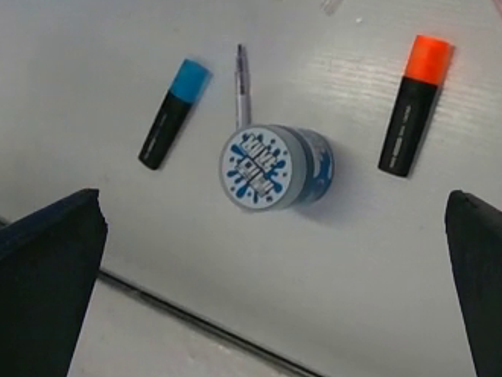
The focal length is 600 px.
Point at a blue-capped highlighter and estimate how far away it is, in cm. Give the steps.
Position in the image: (186, 90)
Edges: (148, 166), (199, 64)
Span in the image = sqrt((199 - 148)^2 + (166 - 64)^2) = 114 px
Physical span ≈ 10.5 cm
Distance from the camera = focal length * physical span / span in the image = 600 * 10.5 / 114 = 55.3 cm
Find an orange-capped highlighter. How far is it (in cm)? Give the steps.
Position in the image: (426, 70)
Edges: (391, 172), (437, 38)
Span in the image = sqrt((437 - 391)^2 + (172 - 38)^2) = 142 px
Physical span ≈ 10.4 cm
Distance from the camera = focal length * physical span / span in the image = 600 * 10.4 / 142 = 43.9 cm
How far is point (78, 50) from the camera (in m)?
0.605
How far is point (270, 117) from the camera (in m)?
0.506
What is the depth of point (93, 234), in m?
0.142
